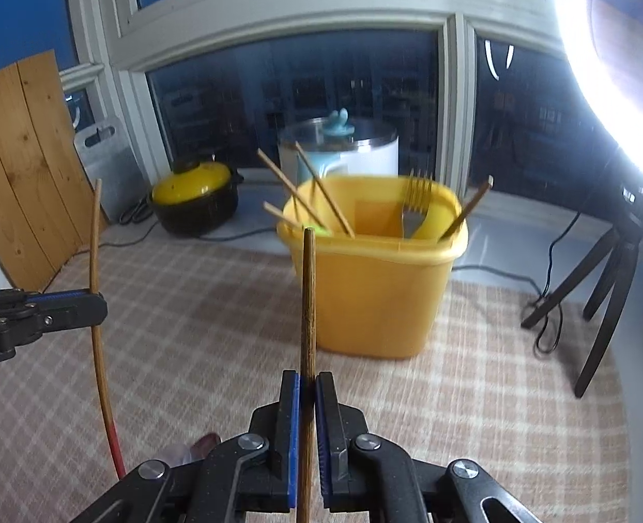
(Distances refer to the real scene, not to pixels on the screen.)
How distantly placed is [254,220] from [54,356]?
1.290 ft

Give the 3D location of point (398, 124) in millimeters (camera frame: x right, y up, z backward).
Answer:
(142, 252, -535)

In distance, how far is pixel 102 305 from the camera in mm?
152

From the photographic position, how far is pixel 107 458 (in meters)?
0.210

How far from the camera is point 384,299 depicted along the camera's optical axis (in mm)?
239

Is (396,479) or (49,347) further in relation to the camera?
(49,347)

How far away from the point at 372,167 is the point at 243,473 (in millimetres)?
371

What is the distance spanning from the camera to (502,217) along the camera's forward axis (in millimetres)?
509

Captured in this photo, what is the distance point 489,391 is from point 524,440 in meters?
0.062

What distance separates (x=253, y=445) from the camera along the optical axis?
0.238 ft

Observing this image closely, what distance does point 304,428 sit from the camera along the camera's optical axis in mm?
106

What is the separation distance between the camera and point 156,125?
25.92 inches

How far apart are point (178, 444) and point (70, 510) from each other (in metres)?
0.149

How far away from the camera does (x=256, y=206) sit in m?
0.578

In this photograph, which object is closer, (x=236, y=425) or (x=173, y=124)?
(x=236, y=425)

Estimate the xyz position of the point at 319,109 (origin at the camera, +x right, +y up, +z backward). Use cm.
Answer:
(-0.1, 29.3, -56.1)

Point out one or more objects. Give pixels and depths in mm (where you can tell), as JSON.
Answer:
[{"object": "wooden board", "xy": [15, 159]}, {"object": "yellow bin", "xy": [377, 288], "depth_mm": 232}, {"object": "fork", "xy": [415, 206], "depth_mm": 291}]

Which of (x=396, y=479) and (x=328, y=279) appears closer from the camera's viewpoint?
(x=396, y=479)
